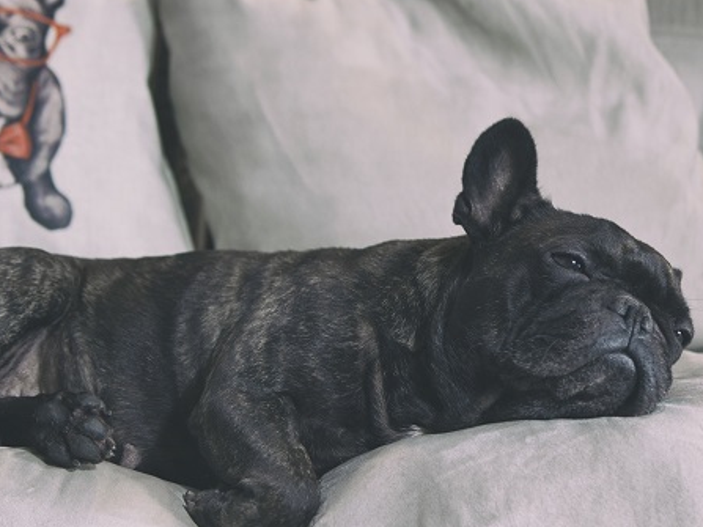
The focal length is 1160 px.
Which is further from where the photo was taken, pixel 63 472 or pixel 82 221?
pixel 82 221

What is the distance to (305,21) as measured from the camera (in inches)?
94.0

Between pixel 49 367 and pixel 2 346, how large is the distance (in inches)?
4.6

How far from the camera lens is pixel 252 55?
7.76 ft

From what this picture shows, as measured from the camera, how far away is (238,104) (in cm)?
236

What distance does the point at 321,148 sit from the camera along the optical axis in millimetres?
2306

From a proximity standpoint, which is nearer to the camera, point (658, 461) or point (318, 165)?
point (658, 461)

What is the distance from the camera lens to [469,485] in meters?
1.39

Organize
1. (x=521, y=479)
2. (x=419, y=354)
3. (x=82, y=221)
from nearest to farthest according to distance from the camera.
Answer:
(x=521, y=479) < (x=419, y=354) < (x=82, y=221)

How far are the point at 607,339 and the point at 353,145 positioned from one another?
88 cm

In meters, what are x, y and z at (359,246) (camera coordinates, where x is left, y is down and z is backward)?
(-0.01, -0.03, -2.26)

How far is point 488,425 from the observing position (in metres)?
1.56

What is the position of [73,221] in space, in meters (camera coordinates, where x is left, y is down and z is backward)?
(0.56, -0.09, -2.29)

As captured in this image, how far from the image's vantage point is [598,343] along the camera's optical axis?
1.56 meters

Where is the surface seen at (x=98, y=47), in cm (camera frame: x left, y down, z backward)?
(53, -46, -242)

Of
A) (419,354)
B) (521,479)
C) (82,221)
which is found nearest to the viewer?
(521,479)

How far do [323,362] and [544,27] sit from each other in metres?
1.07

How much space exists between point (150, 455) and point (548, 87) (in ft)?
3.81

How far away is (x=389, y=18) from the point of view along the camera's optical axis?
2.46m

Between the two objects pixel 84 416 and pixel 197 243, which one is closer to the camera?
pixel 84 416

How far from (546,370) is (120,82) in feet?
4.14

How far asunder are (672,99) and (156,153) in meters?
1.07

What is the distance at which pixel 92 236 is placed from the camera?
2.30m
